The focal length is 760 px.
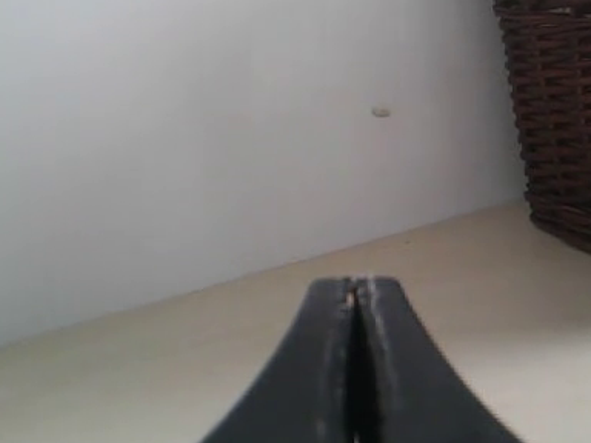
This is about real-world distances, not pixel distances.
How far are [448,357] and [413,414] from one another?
461 mm

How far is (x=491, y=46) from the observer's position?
26.55 inches

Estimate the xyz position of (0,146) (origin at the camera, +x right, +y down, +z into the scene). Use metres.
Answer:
(-0.246, -0.064, 0.656)

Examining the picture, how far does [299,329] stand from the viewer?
100 millimetres

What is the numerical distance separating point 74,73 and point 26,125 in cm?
6.0

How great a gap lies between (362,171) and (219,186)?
5.20 inches

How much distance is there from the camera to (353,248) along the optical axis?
2.369ft

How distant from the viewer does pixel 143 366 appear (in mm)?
624

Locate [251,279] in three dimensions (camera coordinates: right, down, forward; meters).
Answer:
(-0.040, 0.052, 0.716)

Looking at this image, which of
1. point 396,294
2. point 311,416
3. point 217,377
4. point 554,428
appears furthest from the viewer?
point 217,377

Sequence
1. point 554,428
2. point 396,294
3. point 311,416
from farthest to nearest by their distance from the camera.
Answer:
point 554,428 → point 396,294 → point 311,416

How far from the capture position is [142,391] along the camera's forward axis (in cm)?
59.1

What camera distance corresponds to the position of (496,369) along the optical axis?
50.0cm

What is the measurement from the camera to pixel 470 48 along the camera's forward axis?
0.672 metres

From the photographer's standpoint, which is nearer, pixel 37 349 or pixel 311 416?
pixel 311 416

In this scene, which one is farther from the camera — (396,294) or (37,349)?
(37,349)

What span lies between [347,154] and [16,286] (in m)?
0.314

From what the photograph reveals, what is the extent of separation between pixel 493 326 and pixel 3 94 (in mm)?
432

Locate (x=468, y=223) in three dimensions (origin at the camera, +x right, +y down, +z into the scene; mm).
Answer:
(162, 3, 705)

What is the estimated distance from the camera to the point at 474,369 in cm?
50.6

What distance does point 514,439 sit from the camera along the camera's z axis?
0.076m

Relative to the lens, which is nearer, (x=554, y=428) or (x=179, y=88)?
(x=554, y=428)
